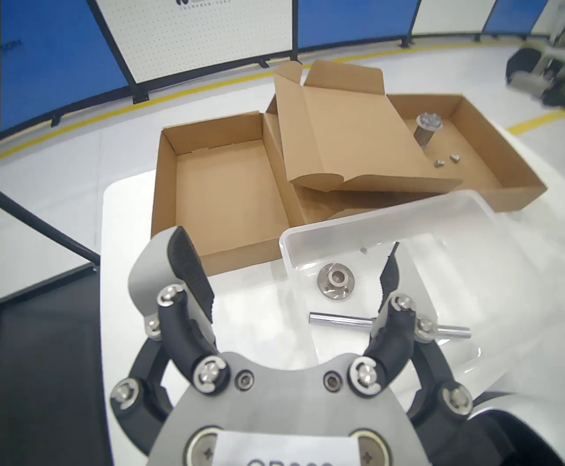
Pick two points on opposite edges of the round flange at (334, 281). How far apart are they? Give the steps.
Physical span ≈ 5.6 cm
Edge pixels: (316, 281), (354, 281)
Span in pixels = 354 − 316 = 38 px
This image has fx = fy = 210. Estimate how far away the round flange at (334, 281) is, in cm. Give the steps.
Depth = focal length × physical span / span in pixels = 210 × 5.6 / 38 = 30.9 cm
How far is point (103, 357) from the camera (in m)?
0.29
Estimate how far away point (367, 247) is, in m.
0.35
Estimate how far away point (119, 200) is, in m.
0.43
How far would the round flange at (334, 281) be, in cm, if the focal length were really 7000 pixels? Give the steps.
Depth = focal length × physical span / span in pixels = 7000 × 5.6 / 38 = 1031.6 cm
